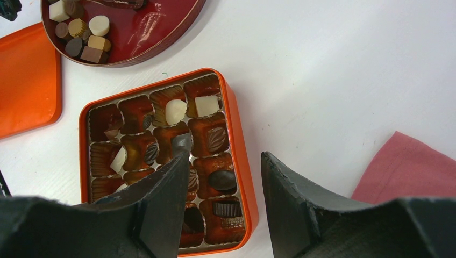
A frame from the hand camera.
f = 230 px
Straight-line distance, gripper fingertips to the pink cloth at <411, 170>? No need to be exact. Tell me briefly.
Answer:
approx 0.20 meters
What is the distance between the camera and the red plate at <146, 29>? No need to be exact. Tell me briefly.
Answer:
About 0.34 meters.
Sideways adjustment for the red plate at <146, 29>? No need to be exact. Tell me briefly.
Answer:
About 0.12 meters left, I think.
